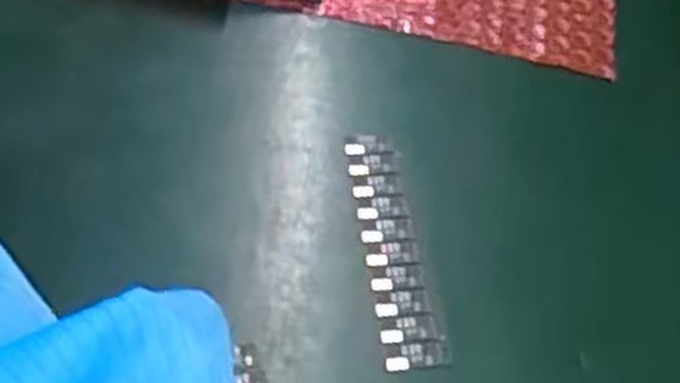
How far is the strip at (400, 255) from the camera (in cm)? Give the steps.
Edge pixels: (372, 136), (419, 370)
True size ≈ 8.9 cm
Size in the image = √((419 − 372)² + (370 − 136)²) = 239 px
Focal length ≈ 970 px
Distance from the camera = focal length × true size ÷ size in the image = 970 × 8.9 ÷ 239 = 36.1 cm
